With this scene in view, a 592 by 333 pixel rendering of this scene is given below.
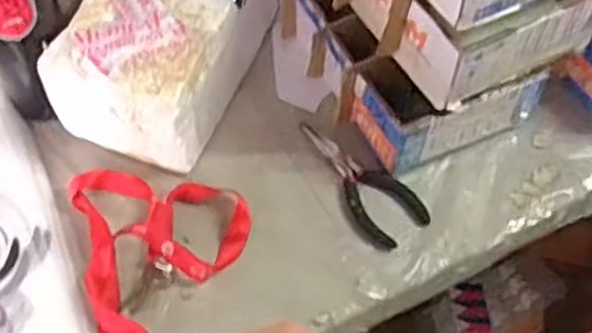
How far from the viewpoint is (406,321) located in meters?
1.36

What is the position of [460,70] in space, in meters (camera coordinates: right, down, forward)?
(0.130, -0.077, 0.619)

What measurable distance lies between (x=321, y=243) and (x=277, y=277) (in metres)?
0.05

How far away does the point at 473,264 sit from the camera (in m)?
0.68

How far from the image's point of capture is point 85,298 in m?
0.65

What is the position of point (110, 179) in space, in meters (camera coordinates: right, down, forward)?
(-0.171, 0.012, 0.699)

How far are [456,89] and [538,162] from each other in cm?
13.6

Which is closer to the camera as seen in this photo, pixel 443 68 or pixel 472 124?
pixel 443 68

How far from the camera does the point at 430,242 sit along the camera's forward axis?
68.0 cm

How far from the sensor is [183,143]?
0.68m

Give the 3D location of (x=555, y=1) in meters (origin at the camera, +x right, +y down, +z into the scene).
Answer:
(0.207, -0.133, 0.629)

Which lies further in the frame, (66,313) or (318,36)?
(318,36)

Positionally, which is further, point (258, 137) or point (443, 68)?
point (258, 137)

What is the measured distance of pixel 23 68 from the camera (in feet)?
2.33

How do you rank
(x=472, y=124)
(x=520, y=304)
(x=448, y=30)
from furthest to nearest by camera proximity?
(x=520, y=304) > (x=472, y=124) > (x=448, y=30)

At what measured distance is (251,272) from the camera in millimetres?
658

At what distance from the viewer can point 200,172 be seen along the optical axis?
2.365 ft

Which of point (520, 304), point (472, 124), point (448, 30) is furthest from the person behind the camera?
point (520, 304)

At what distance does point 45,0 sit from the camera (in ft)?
2.25

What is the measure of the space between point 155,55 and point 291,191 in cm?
17.4

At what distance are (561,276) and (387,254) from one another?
88.7cm

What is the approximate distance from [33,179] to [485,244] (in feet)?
1.38

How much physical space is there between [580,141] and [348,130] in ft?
0.70
